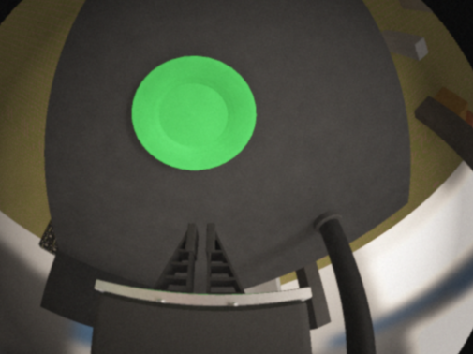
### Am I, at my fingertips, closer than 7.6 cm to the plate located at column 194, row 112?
No

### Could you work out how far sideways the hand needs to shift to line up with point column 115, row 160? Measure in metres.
0.180 m left

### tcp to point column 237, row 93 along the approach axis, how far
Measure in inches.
About 6.9 in

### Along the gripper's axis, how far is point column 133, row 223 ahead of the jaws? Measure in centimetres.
About 17.1 cm

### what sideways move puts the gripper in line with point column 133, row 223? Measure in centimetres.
21.6 cm left

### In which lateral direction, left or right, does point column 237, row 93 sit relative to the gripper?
Right

